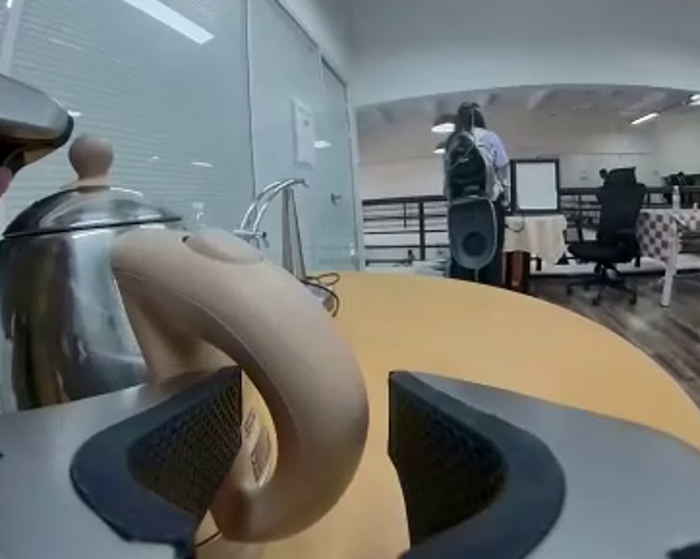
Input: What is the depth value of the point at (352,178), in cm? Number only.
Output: 318.0
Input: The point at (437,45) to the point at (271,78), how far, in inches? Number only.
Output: 97.9
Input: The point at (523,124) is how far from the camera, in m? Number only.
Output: 4.796
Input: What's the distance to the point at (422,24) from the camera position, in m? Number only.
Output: 2.640
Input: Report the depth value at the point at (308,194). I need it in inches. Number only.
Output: 79.6
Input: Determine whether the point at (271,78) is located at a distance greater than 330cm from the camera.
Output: Nope.
